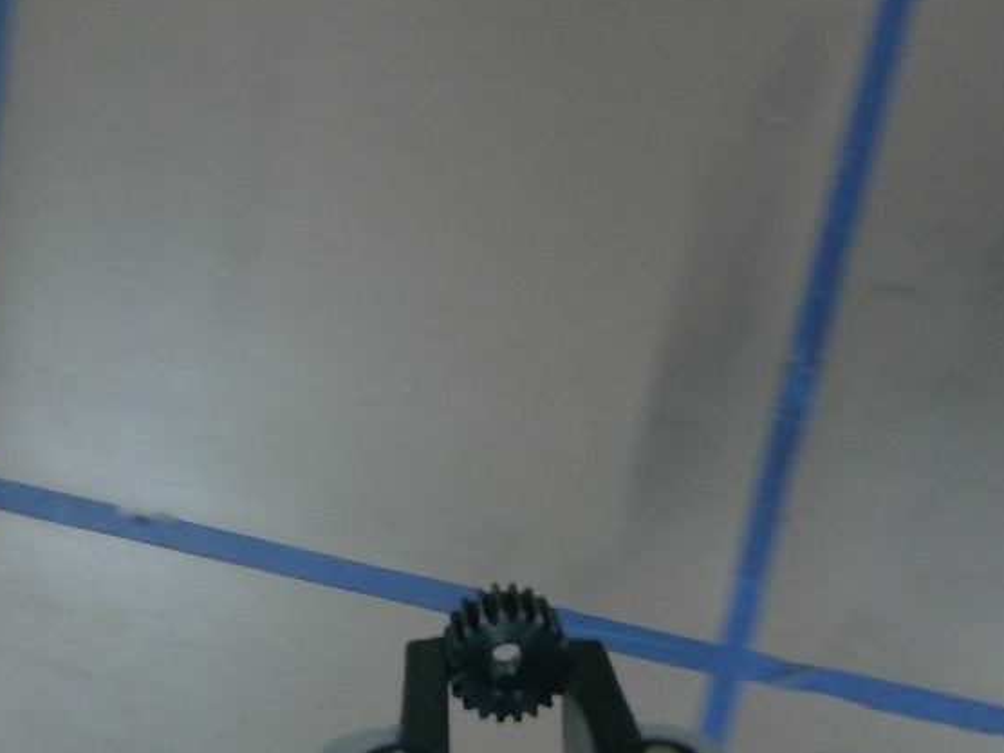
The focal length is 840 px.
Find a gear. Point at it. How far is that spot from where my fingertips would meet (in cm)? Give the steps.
Where the fingertips would meet: at (504, 694), depth ≈ 16.0 cm
Gear: at (508, 661), depth ≈ 15.5 cm
Ahead = object depth - fingertip depth = 15.5 - 16.0 = -0.5 cm
Right of the fingertips ≈ 0.0 cm
Down from the fingertips ≈ -0.8 cm
Distance = √(ahead² + right² + down²) = √((-0.5)² + 0.0² + (-0.8)²) = 0.9 cm
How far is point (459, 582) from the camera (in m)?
0.25
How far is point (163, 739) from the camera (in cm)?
26.4
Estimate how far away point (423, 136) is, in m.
0.23
